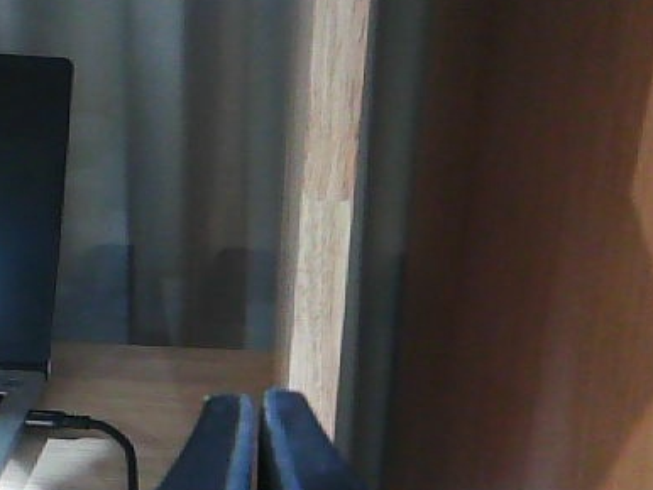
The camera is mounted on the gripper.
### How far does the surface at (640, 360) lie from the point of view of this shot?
14.4 in

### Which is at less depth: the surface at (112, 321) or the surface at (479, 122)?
the surface at (479, 122)

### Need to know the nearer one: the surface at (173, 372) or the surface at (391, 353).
the surface at (173, 372)

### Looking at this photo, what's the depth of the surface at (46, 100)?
21.6 in

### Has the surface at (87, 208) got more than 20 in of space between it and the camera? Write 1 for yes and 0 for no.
1

